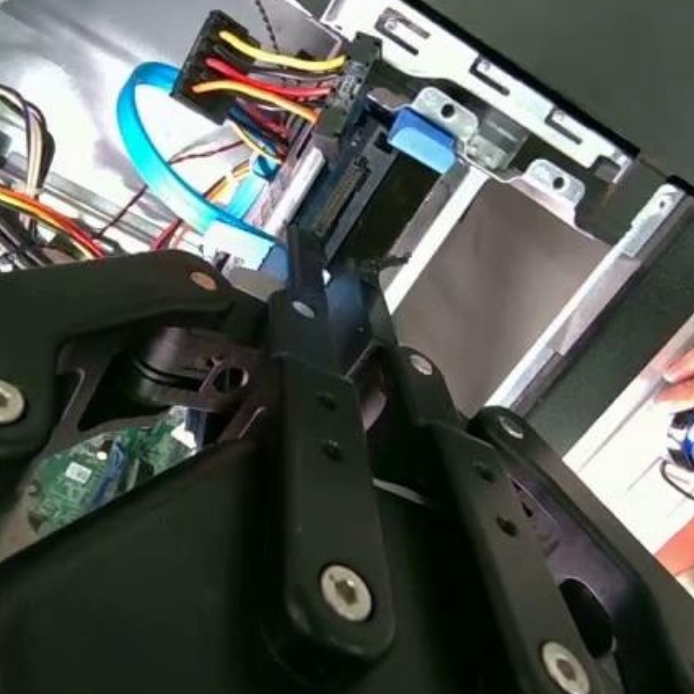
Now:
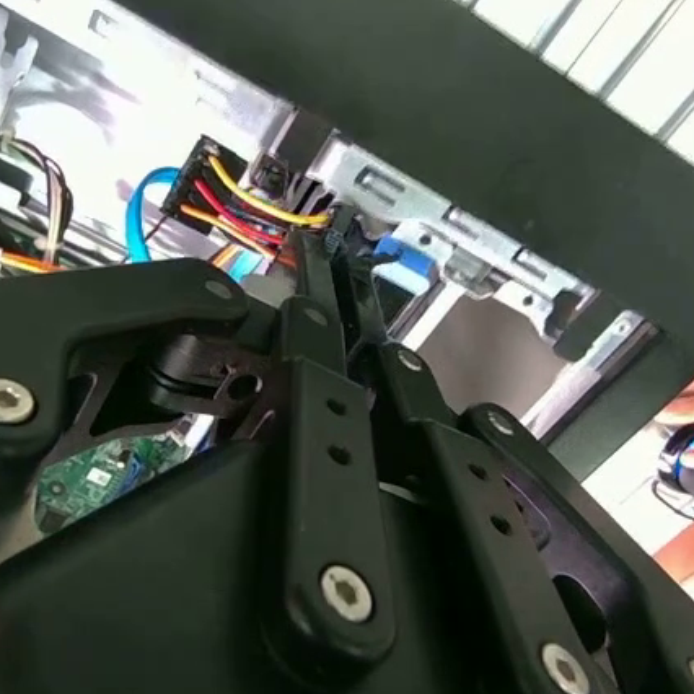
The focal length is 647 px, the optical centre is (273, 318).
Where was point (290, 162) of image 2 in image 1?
[305, 4]
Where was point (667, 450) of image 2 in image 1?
[674, 425]
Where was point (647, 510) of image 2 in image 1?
[657, 497]
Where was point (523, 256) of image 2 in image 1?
[557, 117]
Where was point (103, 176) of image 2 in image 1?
[85, 137]
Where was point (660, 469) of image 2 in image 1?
[670, 448]
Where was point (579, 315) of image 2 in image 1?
[616, 188]
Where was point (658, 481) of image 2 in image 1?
[668, 461]
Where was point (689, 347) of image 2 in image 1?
out of view
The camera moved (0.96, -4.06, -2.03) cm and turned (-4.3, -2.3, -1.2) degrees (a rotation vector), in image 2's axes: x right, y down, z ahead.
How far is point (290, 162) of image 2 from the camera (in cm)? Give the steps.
In image 1: (305, 4)
Lens distortion: small
Corrected for the turn = (305, 4) rotated by (4.3, 2.3, 1.2) degrees = (340, -58)
Shift in y = -58 - 162 = -220 px
Pixels from centre = -58 - 318 = -376 px
Depth = (focal length * move down - pixels from centre * move ahead) / shift = (647 * (-4.06) - (-376) * (-2.03)) / (-220) = (-2626.82 - 763.28) / (-220) = -3390.1 / (-220) = 15.4 cm
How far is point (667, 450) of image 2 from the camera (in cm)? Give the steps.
In image 1: (674, 425)
Lens distortion: small
Corrected for the turn = (674, 425) rotated by (4.3, 2.3, 1.2) degrees = (705, 387)
Shift in y = 387 - 450 = -63 px
Pixels from centre = 387 - 318 = 69 px
Depth = (focal length * move down - pixels from centre * move ahead) / shift = (647 * (-4.06) - 69 * (-2.03)) / (-63) = (-2626.82 - (-140.07)) / (-63) = -2486.75 / (-63) = 39.5 cm
